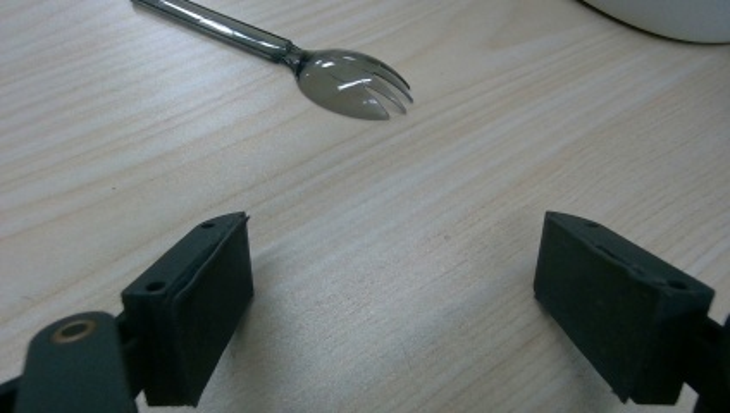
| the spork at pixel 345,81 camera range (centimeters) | 14.4 |
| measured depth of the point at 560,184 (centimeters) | 12.4 |
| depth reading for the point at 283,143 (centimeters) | 13.0 |
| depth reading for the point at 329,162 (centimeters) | 12.6 |
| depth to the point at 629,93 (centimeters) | 14.5 |
